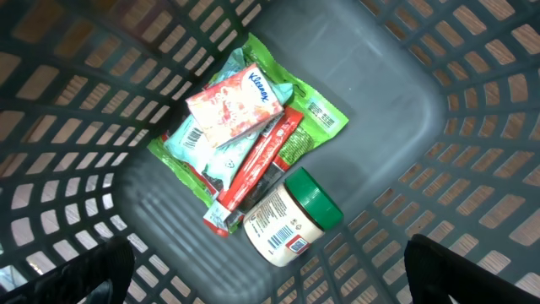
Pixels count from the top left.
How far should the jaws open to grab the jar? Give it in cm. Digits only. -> 6.1
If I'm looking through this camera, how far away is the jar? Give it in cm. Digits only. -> 25.2
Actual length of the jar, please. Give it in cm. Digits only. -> 8.5
